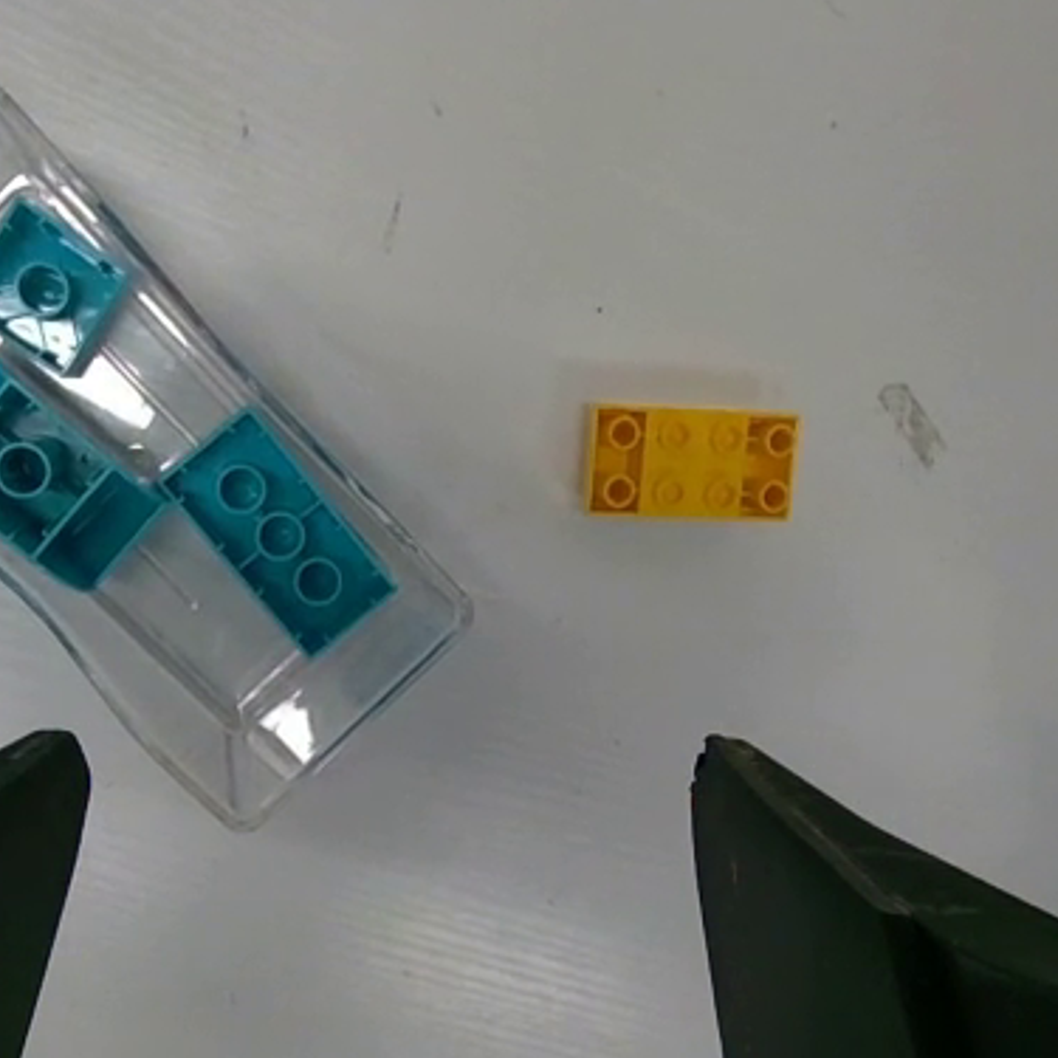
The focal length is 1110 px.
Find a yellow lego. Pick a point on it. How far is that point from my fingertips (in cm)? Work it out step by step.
Where the fingertips would meet: at (363, 763), depth ≈ 14.9 cm
Yellow lego: at (655, 461), depth ≈ 31.4 cm
Ahead = object depth - fingertip depth = 31.4 - 14.9 = 16.5 cm
Right of the fingertips ≈ 7.6 cm
Down from the fingertips ≈ -6.7 cm
Total distance = √(ahead² + right² + down²) = √(16.5² + 7.6² + (-6.7)²) = 19.4 cm
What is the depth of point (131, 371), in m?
0.300
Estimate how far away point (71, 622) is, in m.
0.312
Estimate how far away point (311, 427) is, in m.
0.312
